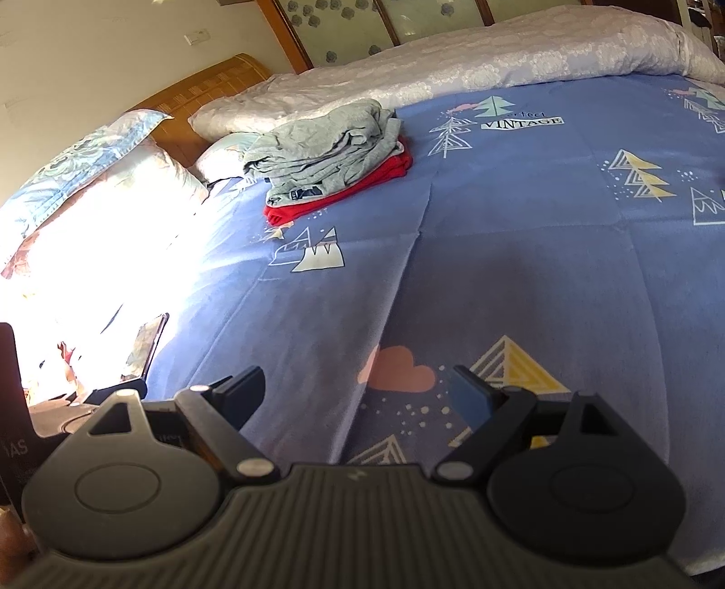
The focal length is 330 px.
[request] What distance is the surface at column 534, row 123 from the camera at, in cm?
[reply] roughly 51.7cm
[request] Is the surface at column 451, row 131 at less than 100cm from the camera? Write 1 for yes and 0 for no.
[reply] 1
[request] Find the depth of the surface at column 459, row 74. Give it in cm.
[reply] roughly 72.0cm
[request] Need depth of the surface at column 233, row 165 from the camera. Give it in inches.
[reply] roughly 38.8in
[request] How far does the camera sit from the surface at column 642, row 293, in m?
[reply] roughly 0.225m
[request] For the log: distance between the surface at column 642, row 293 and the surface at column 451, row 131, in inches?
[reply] roughly 20.1in
